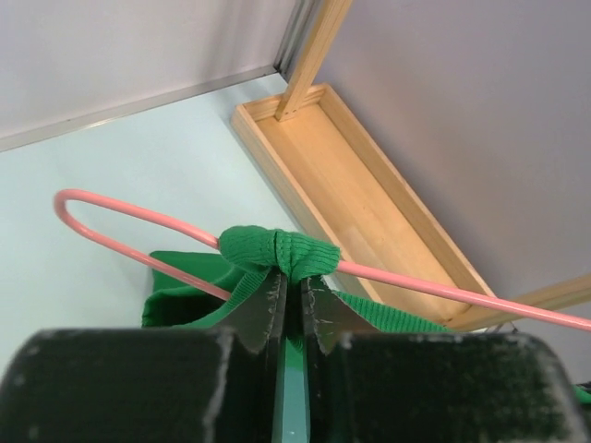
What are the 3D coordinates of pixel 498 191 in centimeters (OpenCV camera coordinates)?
(35.1, -5.8, 63.1)

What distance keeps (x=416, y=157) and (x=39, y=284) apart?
668mm

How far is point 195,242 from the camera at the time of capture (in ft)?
1.90

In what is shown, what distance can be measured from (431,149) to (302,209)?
11.04 inches

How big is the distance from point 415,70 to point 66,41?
0.56 meters

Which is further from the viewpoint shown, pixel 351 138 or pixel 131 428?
pixel 351 138

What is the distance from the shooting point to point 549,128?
53.6 cm

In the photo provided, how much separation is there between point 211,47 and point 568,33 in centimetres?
57.4

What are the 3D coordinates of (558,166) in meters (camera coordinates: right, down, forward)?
(0.398, -0.089, 0.547)

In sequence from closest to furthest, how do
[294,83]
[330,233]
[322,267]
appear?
[322,267]
[330,233]
[294,83]

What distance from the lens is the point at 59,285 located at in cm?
48.6

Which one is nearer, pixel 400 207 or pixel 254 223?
pixel 254 223

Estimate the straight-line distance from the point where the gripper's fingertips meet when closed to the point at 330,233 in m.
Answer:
0.47

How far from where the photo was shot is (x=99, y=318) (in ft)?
1.59

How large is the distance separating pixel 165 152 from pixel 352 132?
386 mm

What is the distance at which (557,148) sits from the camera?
1.767ft

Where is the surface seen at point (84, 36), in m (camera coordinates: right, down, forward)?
(-0.307, -0.270, 0.512)

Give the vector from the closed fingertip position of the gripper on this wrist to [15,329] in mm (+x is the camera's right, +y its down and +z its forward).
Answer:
(-354, 113, 298)

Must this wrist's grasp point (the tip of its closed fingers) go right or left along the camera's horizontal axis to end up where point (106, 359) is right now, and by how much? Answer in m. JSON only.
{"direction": "left", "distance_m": 0.016}

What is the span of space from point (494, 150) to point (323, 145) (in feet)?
1.07

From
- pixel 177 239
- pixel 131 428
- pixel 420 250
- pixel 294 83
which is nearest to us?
pixel 131 428

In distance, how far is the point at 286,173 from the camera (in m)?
0.64

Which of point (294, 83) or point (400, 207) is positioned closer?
point (294, 83)

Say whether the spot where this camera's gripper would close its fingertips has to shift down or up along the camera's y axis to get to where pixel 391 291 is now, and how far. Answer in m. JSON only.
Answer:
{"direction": "down", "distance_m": 0.105}

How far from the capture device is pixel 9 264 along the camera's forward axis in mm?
477

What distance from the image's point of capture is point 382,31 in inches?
26.16

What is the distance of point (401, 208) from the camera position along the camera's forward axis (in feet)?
2.47
